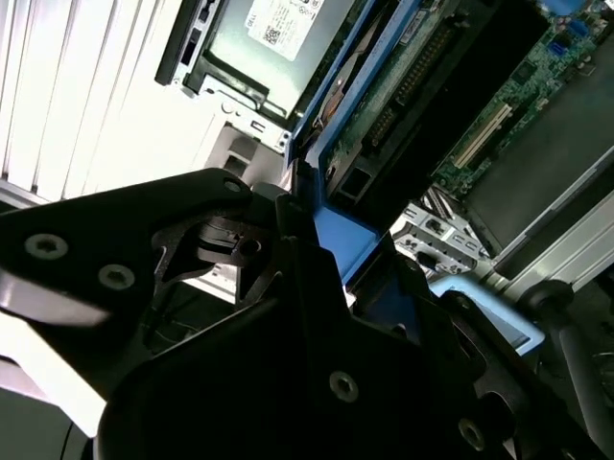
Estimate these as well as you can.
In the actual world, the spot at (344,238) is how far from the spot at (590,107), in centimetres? Roughly 35.7 centimetres in a straight line.
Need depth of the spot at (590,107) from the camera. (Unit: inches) That's 13.9 inches.
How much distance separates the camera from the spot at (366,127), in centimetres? About 13.1 centimetres.
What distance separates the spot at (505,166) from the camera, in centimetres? 43.8 centimetres from the camera.
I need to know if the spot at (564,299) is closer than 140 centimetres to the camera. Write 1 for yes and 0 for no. 1
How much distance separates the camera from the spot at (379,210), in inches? 5.2 inches or so.
